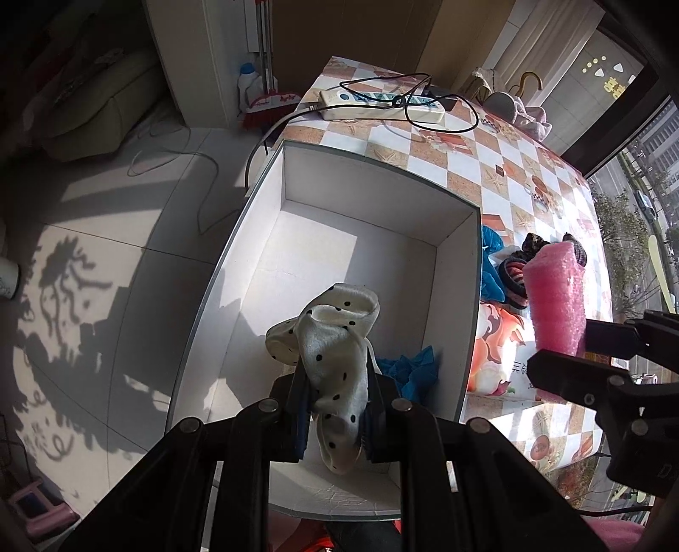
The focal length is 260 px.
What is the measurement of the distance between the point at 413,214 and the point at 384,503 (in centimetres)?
28.6

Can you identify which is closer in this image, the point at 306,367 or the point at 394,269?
the point at 306,367

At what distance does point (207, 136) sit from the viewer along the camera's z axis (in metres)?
0.989

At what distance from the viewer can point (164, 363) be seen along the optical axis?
73.6cm

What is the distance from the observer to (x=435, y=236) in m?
0.292

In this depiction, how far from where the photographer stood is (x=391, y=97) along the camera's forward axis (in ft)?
1.161

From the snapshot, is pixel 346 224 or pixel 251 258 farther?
pixel 346 224

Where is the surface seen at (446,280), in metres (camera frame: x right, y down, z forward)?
(0.122, -0.010, 0.262)

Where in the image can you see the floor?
(106, 255)

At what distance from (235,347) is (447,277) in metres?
0.235

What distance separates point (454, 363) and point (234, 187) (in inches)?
39.28

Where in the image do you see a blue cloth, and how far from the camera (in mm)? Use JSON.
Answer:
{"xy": [410, 367], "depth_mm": 224}

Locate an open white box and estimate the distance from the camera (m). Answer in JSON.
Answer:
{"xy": [458, 306], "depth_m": 0.220}

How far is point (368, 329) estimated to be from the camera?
107 mm

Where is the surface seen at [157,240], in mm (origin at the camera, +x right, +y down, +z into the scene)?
(-687, -193, 841)

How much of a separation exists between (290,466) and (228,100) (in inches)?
51.69

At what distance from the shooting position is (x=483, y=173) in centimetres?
36.7

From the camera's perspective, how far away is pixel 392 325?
27.8 centimetres

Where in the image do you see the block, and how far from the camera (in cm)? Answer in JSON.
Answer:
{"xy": [554, 297], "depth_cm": 7.8}

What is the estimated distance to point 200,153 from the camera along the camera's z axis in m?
0.960

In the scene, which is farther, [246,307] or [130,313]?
[130,313]
